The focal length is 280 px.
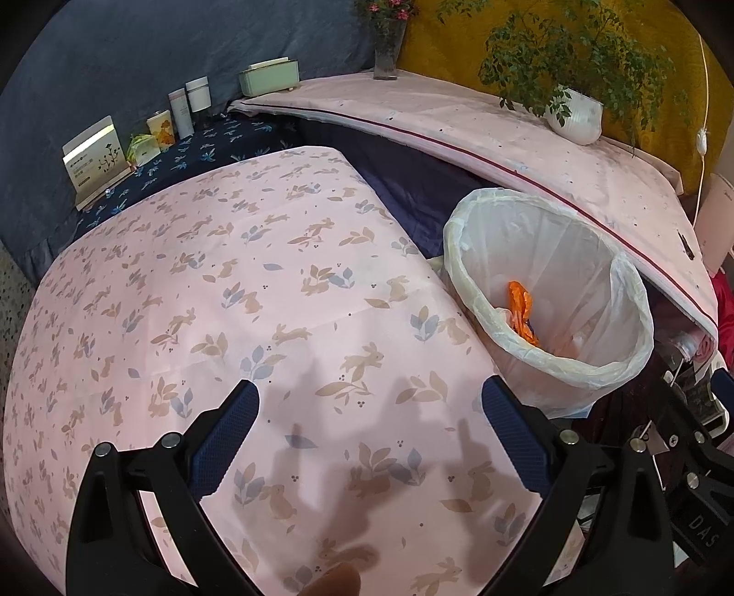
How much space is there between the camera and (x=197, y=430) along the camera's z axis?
2.82 inches

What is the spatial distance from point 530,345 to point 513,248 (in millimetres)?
232

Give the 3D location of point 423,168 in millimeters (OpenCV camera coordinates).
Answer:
(127, -296, 589)

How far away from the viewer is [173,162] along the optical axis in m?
0.559

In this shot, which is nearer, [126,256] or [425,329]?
[425,329]

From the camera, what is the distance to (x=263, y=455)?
0.147 m

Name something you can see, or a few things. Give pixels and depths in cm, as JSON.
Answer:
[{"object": "pink rabbit-print tablecloth", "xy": [230, 298], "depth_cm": 22.4}]

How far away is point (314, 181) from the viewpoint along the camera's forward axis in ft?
1.113

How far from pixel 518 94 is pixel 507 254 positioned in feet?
1.504

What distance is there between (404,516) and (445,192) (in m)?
0.620

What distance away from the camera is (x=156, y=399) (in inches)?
6.42

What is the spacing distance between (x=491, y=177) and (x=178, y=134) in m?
0.986

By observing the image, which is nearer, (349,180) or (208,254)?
(208,254)

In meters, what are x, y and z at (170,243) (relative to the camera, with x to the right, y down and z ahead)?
(-0.243, -0.067, 0.282)

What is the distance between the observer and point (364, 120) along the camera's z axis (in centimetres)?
45.3

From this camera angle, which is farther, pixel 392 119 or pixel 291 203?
pixel 392 119

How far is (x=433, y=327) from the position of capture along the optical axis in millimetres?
201

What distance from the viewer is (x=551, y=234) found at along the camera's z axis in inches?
12.45
